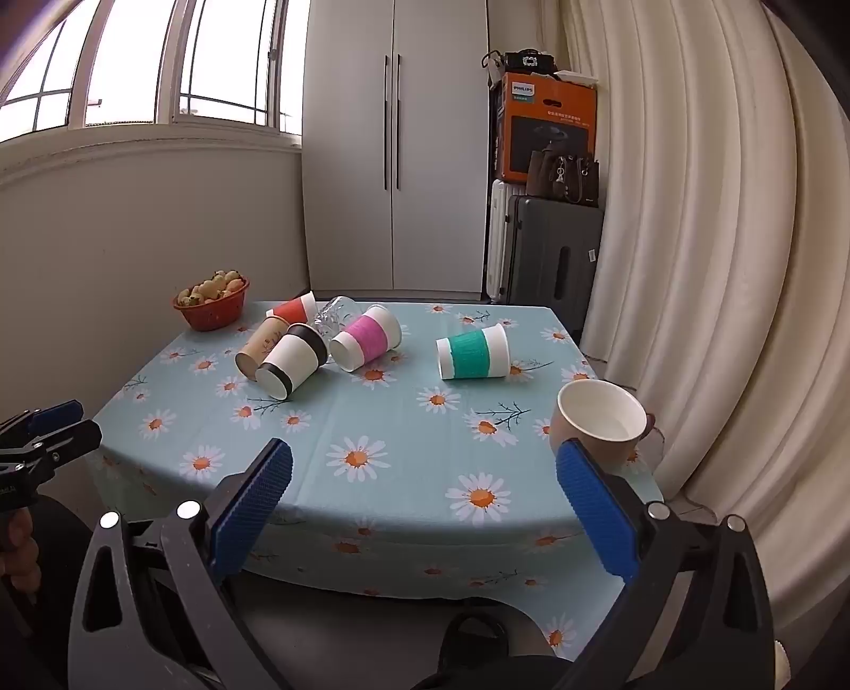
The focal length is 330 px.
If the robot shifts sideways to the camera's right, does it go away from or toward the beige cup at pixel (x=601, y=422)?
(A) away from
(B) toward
B
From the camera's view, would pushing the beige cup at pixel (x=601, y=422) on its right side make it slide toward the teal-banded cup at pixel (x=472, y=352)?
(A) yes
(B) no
A
